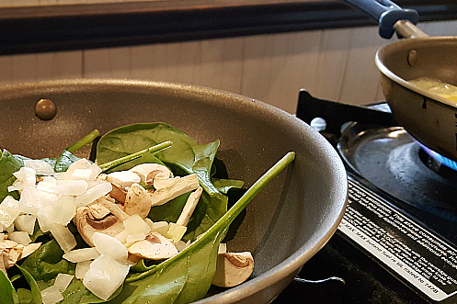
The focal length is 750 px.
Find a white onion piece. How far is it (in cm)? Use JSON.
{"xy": [105, 276], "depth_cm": 35.2}
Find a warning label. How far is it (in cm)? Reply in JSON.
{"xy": [406, 246], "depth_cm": 44.2}
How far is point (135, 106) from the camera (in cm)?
47.2
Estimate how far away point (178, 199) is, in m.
0.41
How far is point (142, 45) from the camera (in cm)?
66.3
